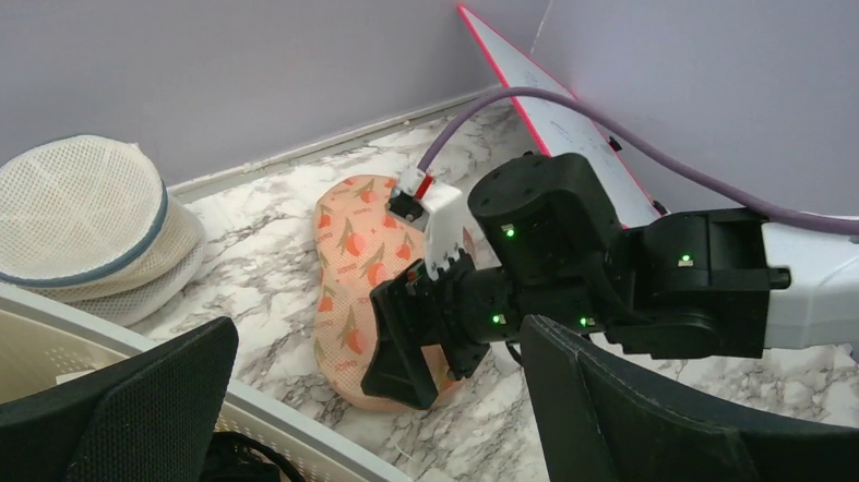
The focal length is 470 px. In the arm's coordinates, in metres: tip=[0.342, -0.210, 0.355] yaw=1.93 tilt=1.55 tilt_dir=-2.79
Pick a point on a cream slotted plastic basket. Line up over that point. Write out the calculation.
Cream slotted plastic basket: at (15, 338)
Spot straight below the gripper: (347, 466)
Gap right in the picture ~ -0.219 m
Gap up in the picture ~ 0.079 m
Picture right, in the arm's axes = (cos(yaw), sin(yaw)) = (cos(1.93), sin(1.93)) = (-0.352, 0.936)
Picture up, in the arm's axes = (-sin(yaw), cos(yaw)) = (-0.936, -0.352)
Move = gap right * picture right + gap up * picture up = -0.219 * (-0.352, 0.936) + 0.079 * (-0.936, -0.352) = (0.003, -0.233) m
New position = tip + move = (0.342, -0.210) + (0.003, -0.233) = (0.345, -0.443) m
Distance to move = sqrt(0.003**2 + (-0.233)**2) = 0.233 m
Lined up to begin with (within 0.02 m)? 0.233 >= 0.02, so no
